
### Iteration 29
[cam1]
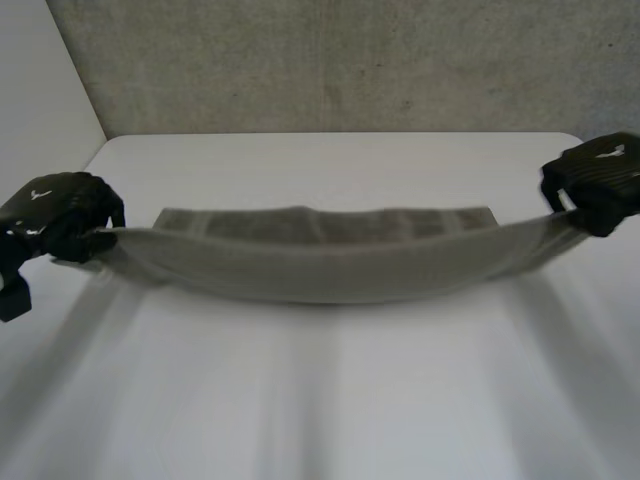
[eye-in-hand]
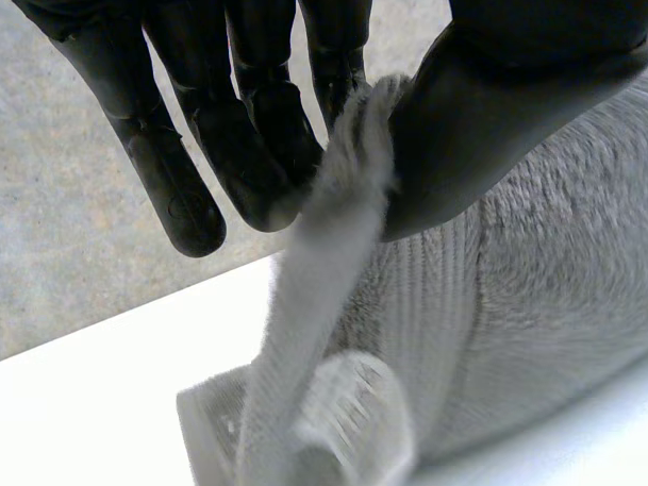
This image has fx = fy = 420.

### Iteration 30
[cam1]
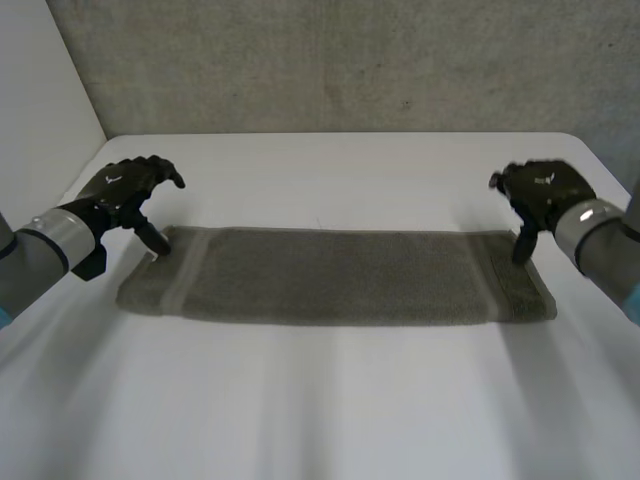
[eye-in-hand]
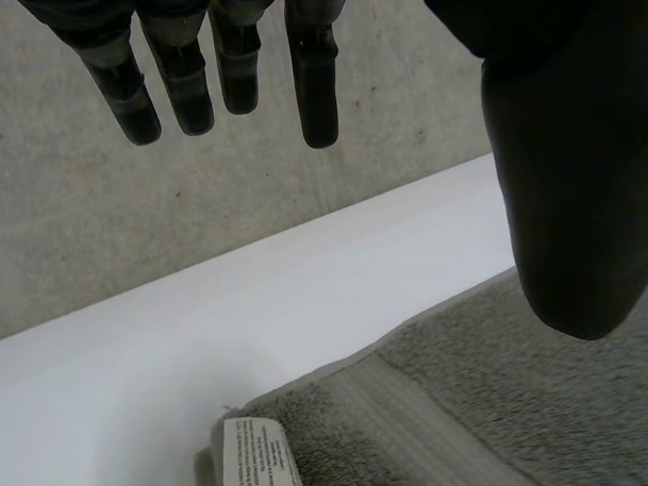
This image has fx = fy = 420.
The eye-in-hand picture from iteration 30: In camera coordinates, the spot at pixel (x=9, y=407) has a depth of 0.330 m.
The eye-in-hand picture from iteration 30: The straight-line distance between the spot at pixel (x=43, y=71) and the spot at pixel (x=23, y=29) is 0.044 m.
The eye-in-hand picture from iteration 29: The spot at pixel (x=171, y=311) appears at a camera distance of 0.586 m.
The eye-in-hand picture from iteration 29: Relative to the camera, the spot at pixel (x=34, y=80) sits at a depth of 0.537 m.
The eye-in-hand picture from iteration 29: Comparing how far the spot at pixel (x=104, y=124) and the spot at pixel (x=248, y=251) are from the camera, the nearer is the spot at pixel (x=104, y=124).
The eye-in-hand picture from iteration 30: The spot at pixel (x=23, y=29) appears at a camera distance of 0.452 m.
